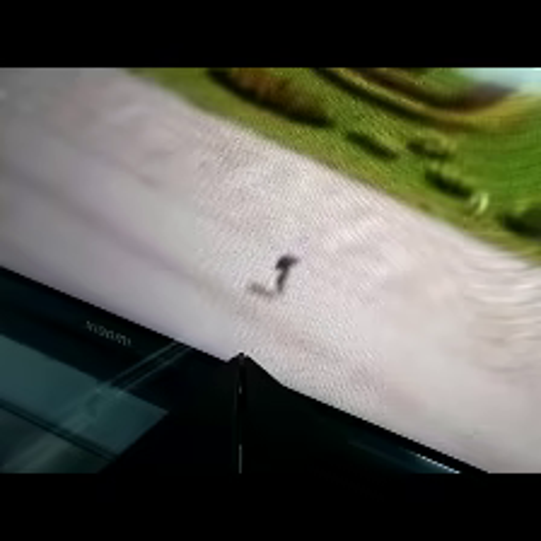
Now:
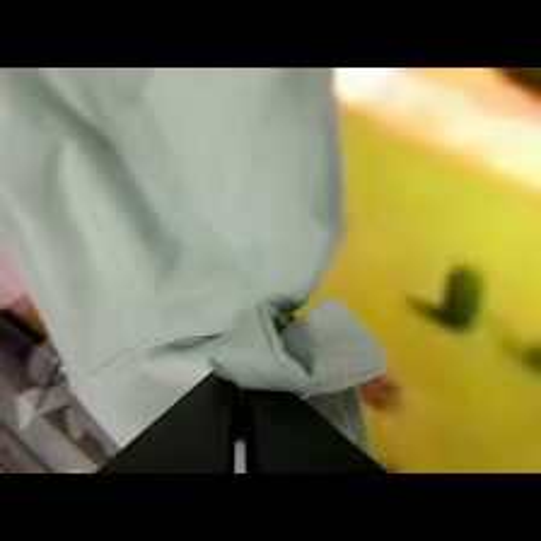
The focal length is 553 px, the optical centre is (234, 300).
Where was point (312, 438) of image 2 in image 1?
on the gripper
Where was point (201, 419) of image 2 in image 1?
on the gripper
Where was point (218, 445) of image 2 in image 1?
on the gripper
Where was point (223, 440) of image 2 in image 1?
on the gripper
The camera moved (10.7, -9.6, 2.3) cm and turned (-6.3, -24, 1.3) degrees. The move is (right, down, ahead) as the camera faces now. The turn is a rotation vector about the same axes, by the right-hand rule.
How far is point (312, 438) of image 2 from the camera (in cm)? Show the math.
Match in image 1: it moves with the camera, so can't triangulate
Depth ≈ 13.3 cm
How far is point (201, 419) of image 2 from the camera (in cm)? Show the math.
Match in image 1: it moves with the camera, so can't triangulate
Depth ≈ 14.2 cm
